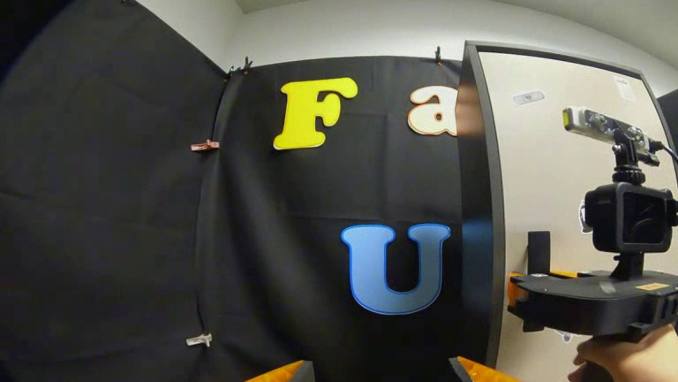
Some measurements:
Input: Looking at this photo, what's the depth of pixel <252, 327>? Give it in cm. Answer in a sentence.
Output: The photo places pixel <252, 327> at a depth of 76.1 cm.
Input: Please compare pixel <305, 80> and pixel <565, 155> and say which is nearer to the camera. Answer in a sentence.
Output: Looking at pixel <305, 80> and pixel <565, 155>, what sits nearer the lens is pixel <565, 155>.
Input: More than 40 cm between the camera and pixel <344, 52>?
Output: yes
